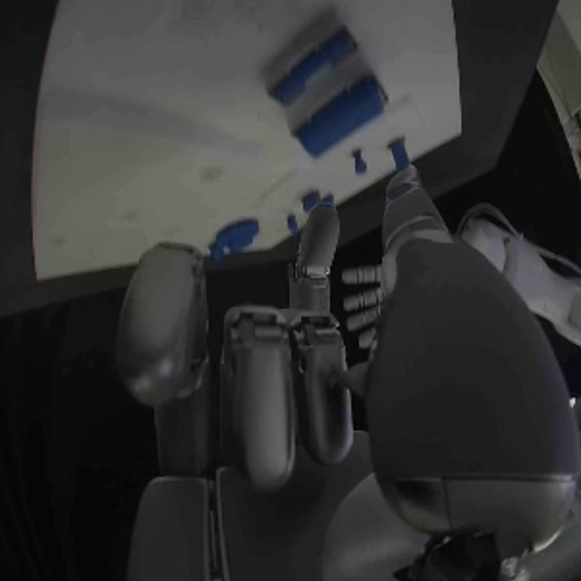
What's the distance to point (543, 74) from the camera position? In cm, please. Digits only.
77
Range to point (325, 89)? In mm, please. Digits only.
147
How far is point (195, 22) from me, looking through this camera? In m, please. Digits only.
0.09
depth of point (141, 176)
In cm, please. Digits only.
16
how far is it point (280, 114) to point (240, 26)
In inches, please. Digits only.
3
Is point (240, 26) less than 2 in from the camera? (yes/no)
No.
